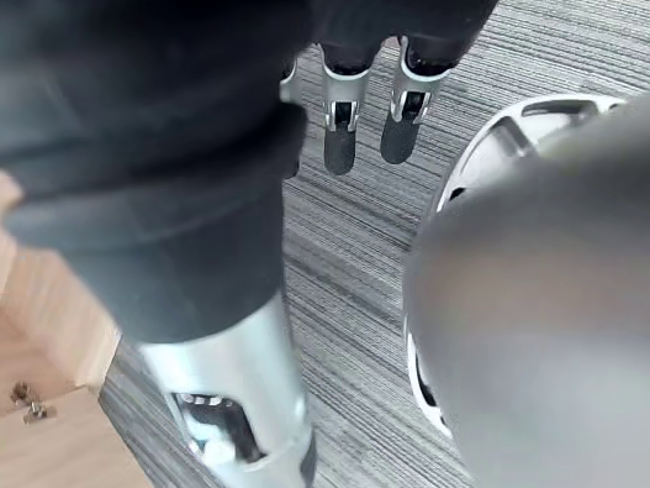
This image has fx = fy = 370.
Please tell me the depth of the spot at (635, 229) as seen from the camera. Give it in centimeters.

Its depth is about 10.3 centimeters.

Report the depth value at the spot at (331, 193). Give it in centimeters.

65.5 centimeters or so.

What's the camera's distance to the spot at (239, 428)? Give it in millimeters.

54 millimeters.

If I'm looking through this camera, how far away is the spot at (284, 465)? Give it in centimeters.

The spot at (284, 465) sits about 6.3 centimeters away.

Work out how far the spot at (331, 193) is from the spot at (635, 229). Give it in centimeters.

My estimate is 56.3 centimeters.

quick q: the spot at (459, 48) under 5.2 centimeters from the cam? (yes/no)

No.

